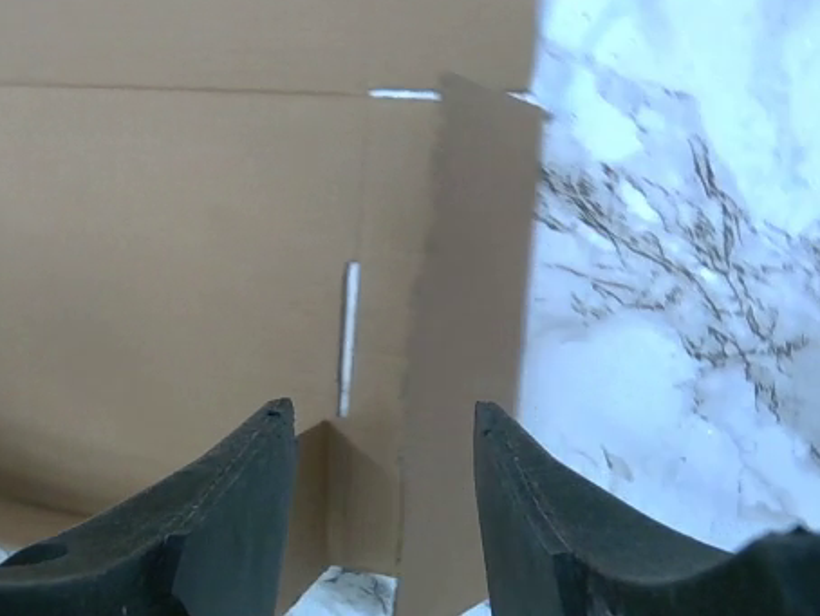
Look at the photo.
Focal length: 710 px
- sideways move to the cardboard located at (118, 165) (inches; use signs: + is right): -4.4
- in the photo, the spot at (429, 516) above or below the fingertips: below
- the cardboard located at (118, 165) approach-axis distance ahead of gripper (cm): 15.1
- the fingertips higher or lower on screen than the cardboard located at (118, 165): lower
